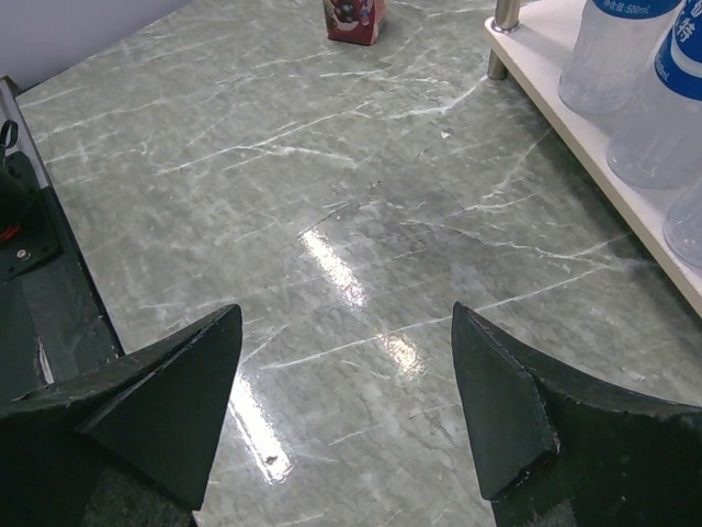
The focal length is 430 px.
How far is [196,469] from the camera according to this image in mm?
109

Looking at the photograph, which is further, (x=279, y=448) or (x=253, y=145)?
(x=253, y=145)

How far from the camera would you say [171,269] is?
46.4 cm

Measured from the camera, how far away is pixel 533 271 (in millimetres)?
406

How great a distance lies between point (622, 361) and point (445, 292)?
0.516ft

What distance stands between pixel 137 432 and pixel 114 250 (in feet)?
1.549

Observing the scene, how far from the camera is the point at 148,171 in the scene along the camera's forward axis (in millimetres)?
537

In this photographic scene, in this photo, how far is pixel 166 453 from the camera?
0.093 m

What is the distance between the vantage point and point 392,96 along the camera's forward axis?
53.8cm

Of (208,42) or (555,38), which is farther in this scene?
(208,42)

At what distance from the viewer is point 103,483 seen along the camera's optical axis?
71 mm

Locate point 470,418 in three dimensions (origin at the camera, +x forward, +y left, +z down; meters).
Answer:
(0.122, -0.031, 0.045)

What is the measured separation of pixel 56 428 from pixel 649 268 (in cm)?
45.3

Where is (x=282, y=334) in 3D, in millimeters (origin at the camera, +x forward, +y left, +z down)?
(411, 73, 69)

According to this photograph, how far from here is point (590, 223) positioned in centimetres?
42.0

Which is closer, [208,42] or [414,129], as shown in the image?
[414,129]

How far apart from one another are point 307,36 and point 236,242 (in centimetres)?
34.1

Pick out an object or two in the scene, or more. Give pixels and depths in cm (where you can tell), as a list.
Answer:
- dark rail [27, 242]: 49.5 cm
- leg [506, 13]
